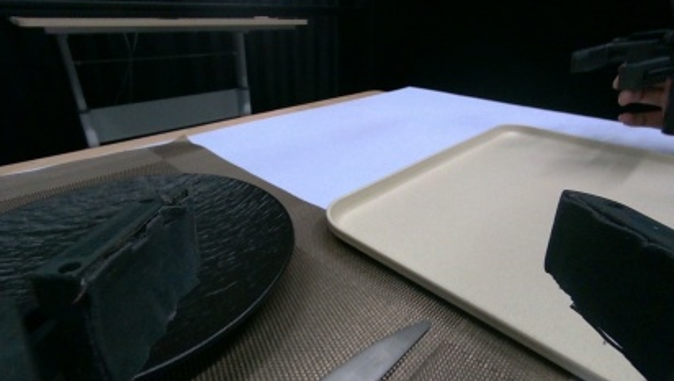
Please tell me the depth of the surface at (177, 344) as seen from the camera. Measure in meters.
0.156 meters
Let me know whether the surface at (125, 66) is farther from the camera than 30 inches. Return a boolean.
true
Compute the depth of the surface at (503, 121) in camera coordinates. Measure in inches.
22.3 inches
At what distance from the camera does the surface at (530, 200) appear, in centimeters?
31.9 centimeters
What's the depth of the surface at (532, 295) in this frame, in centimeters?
20.9 centimeters
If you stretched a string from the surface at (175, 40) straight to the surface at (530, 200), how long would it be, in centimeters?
188.7 centimeters
